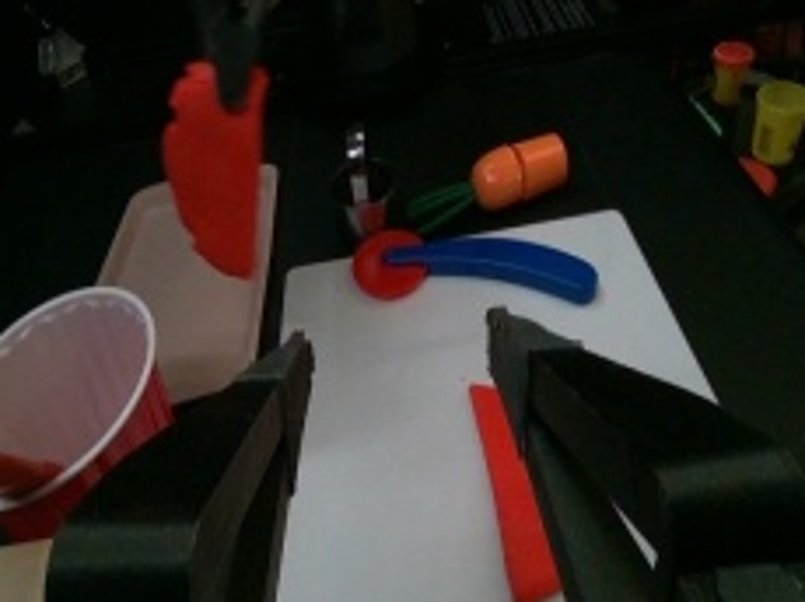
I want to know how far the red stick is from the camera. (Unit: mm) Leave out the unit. 328
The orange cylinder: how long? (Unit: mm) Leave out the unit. 93
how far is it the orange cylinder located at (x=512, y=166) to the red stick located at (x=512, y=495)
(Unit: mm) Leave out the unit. 244
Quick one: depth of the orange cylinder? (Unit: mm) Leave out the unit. 499
